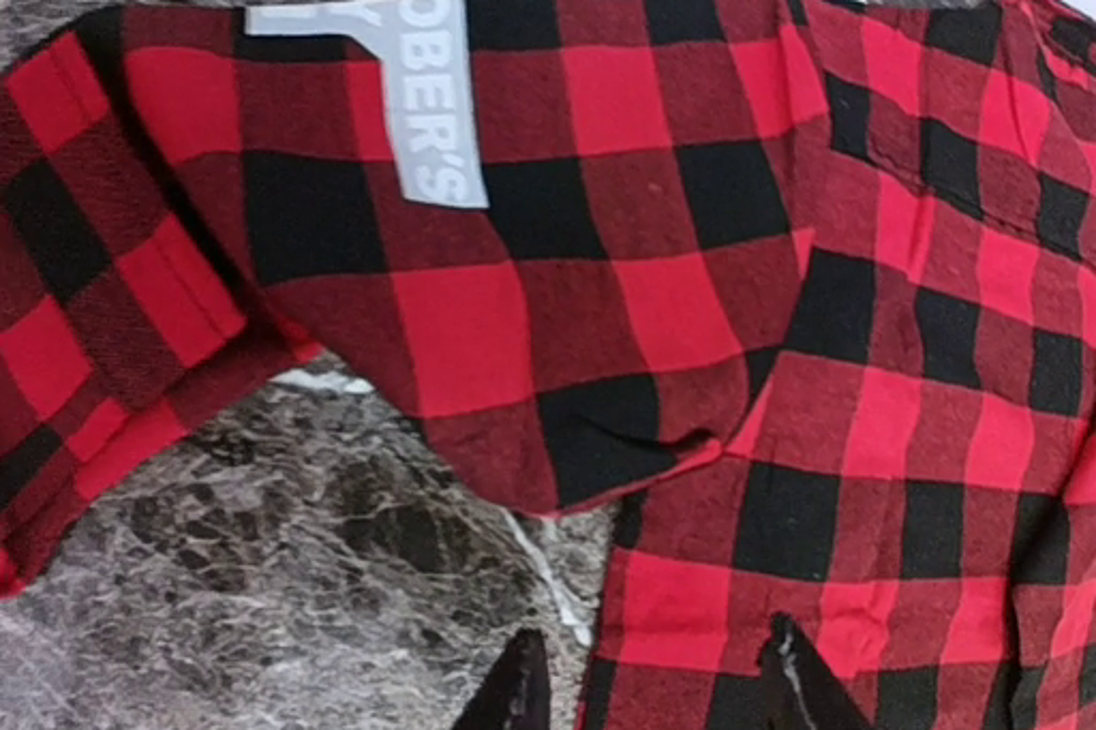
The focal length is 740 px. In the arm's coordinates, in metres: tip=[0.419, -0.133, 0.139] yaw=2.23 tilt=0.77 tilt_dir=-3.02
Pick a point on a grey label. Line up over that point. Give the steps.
Grey label: at (403, 95)
Going straight down, the gripper lands at: (468, 540)
Offset right in the image ≈ -0.026 m
Offset up in the image ≈ 0.134 m
Image right, in the arm's axes = (cos(yaw), sin(yaw)) = (cos(2.23), sin(2.23)) = (-0.612, 0.790)
Image up, in the arm's axes = (-sin(yaw), cos(yaw)) = (-0.790, -0.612)
Move = offset right × image right + offset up × image up = -0.026 × (-0.612, 0.790) + 0.134 × (-0.790, -0.612) = (-0.090, -0.103) m
New position = tip + move = (0.419, -0.133) + (-0.090, -0.103) = (0.329, -0.236) m
Distance to move = √((-0.090)² + (-0.103)²) = 0.137 m
Lined up before moving (within 0.02 m)? 0.137 ≥ 0.02, so no
